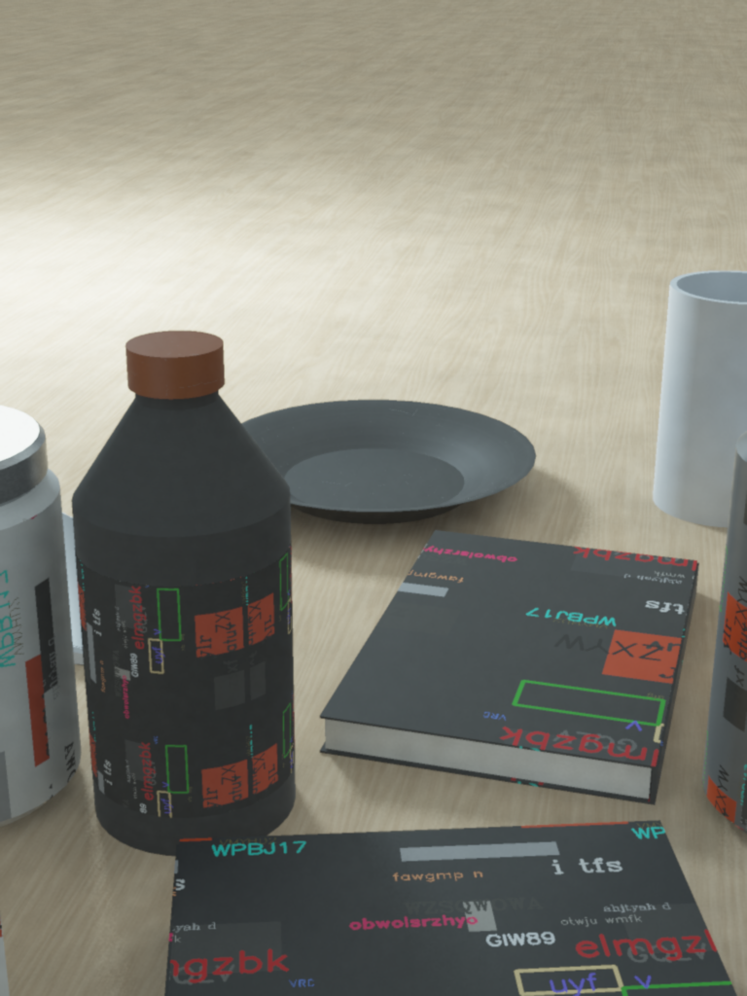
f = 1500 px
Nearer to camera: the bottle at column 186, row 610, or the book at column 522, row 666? It's the bottle.
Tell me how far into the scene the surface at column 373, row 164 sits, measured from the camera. 68 in.
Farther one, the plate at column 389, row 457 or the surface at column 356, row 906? The plate at column 389, row 457 is further.
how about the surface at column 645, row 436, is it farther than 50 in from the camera no
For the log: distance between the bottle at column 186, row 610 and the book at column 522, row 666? Somewhere around 7 in.
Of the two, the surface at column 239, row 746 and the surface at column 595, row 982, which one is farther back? Farther: the surface at column 239, row 746
